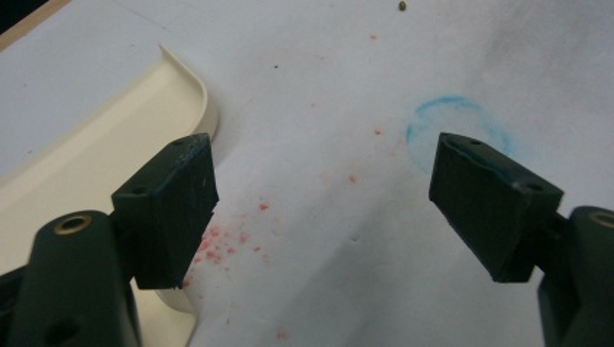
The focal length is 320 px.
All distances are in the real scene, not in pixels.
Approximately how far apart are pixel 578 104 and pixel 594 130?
15mm

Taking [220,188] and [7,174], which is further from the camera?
[7,174]

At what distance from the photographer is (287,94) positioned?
18.9 cm

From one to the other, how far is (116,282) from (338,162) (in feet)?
0.387

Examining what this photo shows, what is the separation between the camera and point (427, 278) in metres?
0.125

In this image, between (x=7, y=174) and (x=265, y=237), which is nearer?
(x=265, y=237)

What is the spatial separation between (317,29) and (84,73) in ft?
0.638

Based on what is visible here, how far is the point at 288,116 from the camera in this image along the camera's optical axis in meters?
0.181

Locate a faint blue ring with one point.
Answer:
[453, 130]

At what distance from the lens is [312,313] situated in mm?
129

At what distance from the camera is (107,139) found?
0.679 ft

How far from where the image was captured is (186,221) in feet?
0.283

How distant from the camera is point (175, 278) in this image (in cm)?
7.9

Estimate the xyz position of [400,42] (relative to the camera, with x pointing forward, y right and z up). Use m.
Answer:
(0.188, 0.056, 0.079)

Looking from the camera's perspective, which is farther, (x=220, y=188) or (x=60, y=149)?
(x=60, y=149)

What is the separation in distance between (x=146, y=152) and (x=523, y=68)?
0.215m

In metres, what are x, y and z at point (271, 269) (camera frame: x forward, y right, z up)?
(0.141, -0.016, -0.043)

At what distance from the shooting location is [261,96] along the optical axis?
0.194 m
